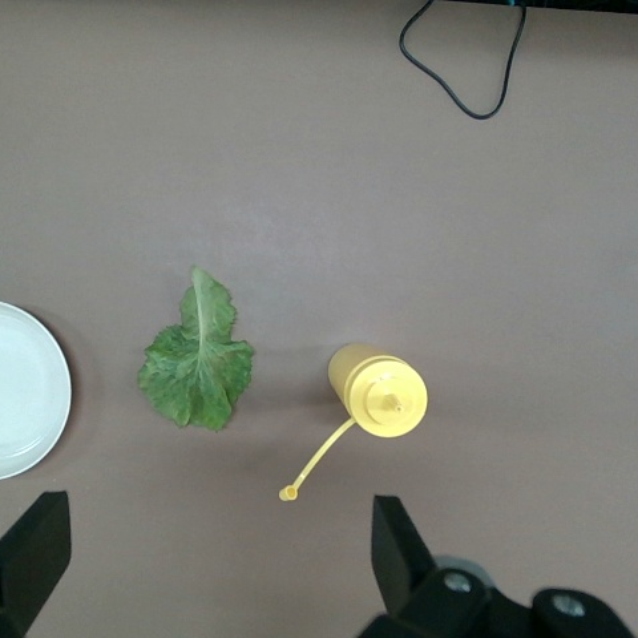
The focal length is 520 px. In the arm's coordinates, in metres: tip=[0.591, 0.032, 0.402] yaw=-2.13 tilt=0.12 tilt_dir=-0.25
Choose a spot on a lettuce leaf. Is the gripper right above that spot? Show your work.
Lettuce leaf: pixel (196, 371)
Where the gripper would land: (260, 374)
Gap right in the picture ≈ -0.069 m
Gap up in the picture ≈ 0.005 m
Picture right, in the arm's axes = (cos(yaw), sin(yaw)) = (cos(-2.13), sin(-2.13)) = (-0.531, -0.848)
Picture up, in the arm's axes = (-sin(yaw), cos(yaw)) = (0.848, -0.531)
Move = gap right * picture right + gap up * picture up = -0.069 * (-0.531, -0.848) + 0.005 * (0.848, -0.531) = (0.041, 0.056) m
Goal = tip + move = (0.591, 0.032) + (0.041, 0.056) = (0.632, 0.088) m
Distance to move = sqrt(0.041^2 + 0.056^2) = 0.069 m
Lined up (within 0.02 m)? 0.069 >= 0.02, so no
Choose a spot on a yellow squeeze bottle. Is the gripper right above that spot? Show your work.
Yellow squeeze bottle: pixel (382, 391)
Where the gripper would land: (260, 374)
Gap right in the picture ≈ 0.098 m
Gap up in the picture ≈ 0.004 m
Picture right, in the arm's axes = (cos(yaw), sin(yaw)) = (cos(-2.13), sin(-2.13)) = (-0.531, -0.848)
Picture up, in the arm's axes = (-sin(yaw), cos(yaw)) = (0.848, -0.531)
Move = gap right * picture right + gap up * picture up = 0.098 * (-0.531, -0.848) + 0.004 * (0.848, -0.531) = (-0.049, -0.085) m
Goal = tip + move = (0.591, 0.032) + (-0.049, -0.085) = (0.542, -0.053) m
Distance to move = sqrt((-0.049)^2 + (-0.085)^2) = 0.098 m
Lined up (within 0.02 m)? 0.098 >= 0.02, so no
